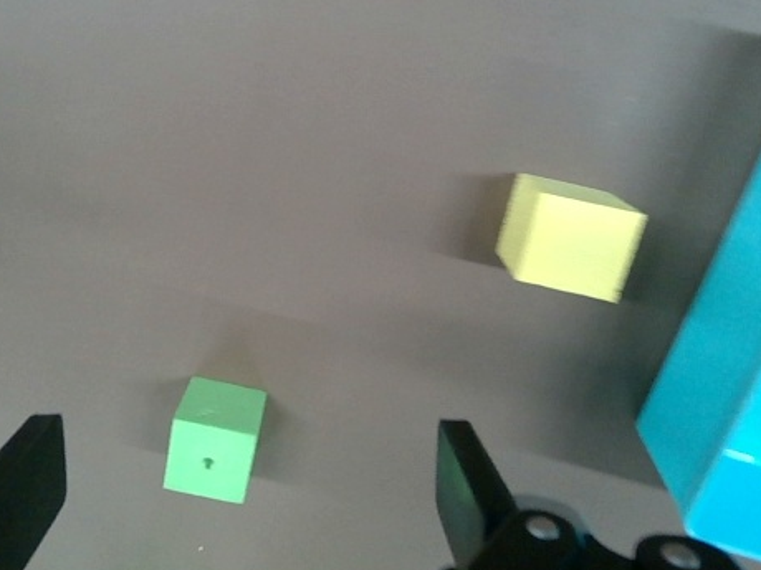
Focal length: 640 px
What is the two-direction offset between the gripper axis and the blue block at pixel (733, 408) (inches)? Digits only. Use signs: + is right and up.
[10.8, -3.5]

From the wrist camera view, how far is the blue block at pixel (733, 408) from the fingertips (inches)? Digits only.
13.9

